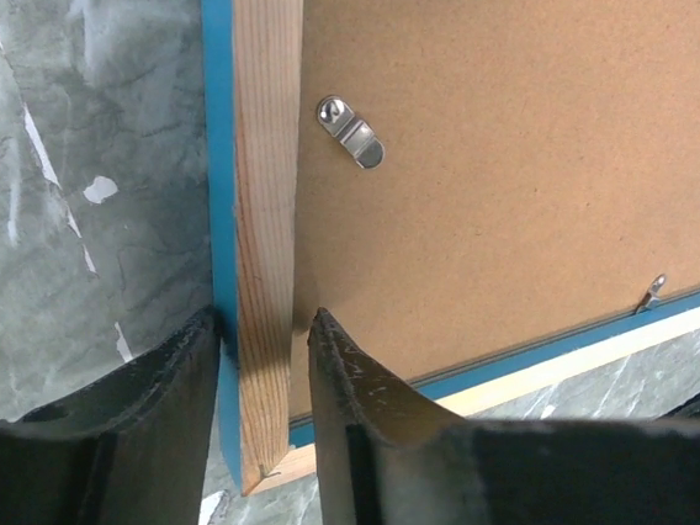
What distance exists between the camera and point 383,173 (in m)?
0.14

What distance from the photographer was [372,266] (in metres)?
0.16

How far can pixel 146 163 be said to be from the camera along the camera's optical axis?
11.9 centimetres

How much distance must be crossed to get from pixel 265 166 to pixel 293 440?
0.09 metres

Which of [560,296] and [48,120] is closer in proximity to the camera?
[48,120]

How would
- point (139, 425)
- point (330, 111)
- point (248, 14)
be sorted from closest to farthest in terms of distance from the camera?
1. point (139, 425)
2. point (248, 14)
3. point (330, 111)

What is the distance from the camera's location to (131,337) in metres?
0.14

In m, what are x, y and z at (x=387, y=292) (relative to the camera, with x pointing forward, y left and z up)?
(0.167, -0.011, -0.009)

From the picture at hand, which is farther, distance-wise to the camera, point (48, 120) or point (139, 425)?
point (48, 120)

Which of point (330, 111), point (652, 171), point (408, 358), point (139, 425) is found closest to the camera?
point (139, 425)

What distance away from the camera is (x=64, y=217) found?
0.376ft

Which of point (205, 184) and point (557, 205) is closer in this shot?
point (205, 184)

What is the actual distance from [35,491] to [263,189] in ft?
0.27

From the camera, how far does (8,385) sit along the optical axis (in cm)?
12.6

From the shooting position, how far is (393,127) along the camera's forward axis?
14.0cm

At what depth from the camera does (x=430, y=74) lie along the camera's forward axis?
0.14 m

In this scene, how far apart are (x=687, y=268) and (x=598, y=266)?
65 millimetres

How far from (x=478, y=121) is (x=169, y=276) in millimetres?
96

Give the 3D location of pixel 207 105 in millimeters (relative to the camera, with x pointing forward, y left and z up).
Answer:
(116, 32, 35)

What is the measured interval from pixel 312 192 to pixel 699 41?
143mm

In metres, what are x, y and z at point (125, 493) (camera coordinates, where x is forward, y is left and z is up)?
(0.057, 0.025, -0.026)

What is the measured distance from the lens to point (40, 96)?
10.1 centimetres

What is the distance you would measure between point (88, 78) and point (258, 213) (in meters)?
0.05
